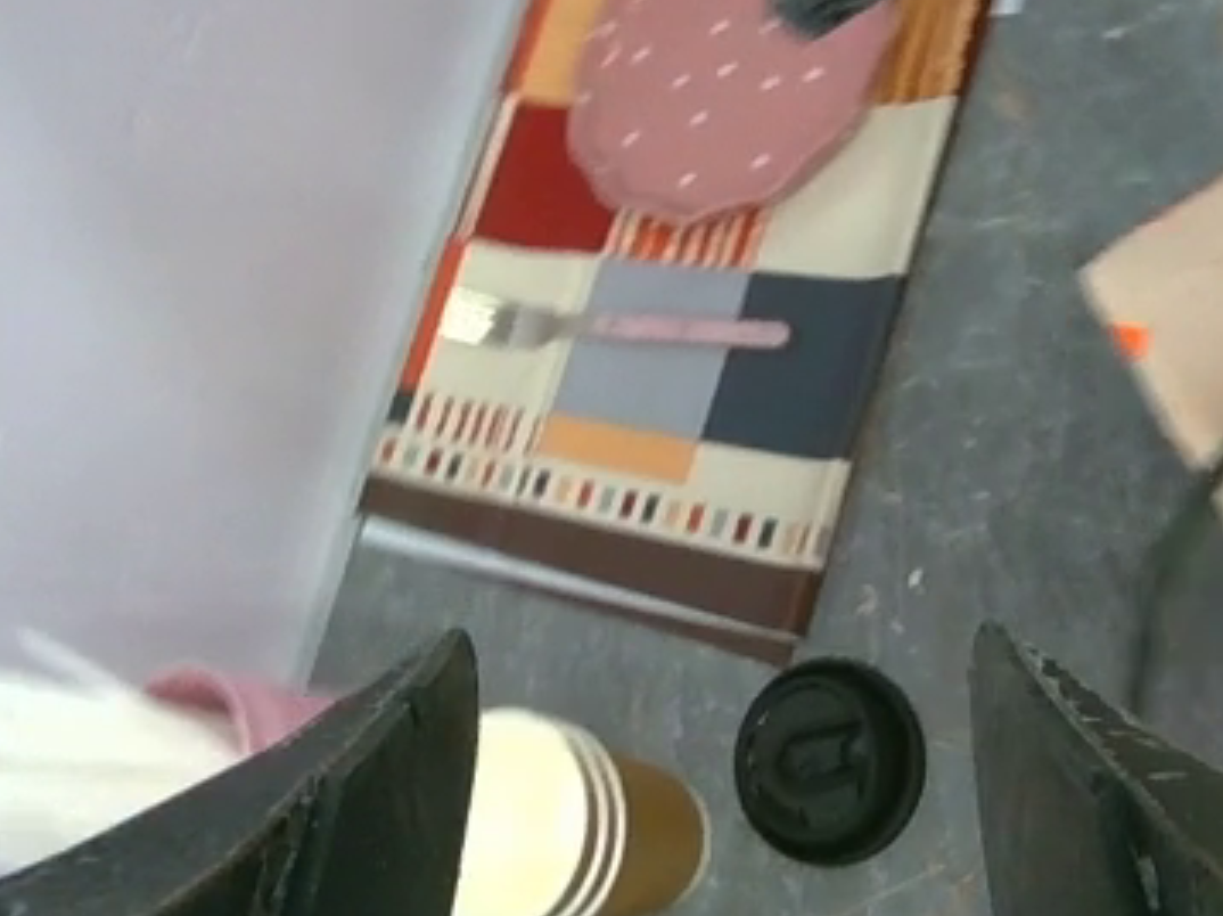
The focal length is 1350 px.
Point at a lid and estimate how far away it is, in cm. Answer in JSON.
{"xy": [828, 753], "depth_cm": 57.3}
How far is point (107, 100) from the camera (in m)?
0.661
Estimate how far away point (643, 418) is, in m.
0.692
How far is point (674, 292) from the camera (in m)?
0.703
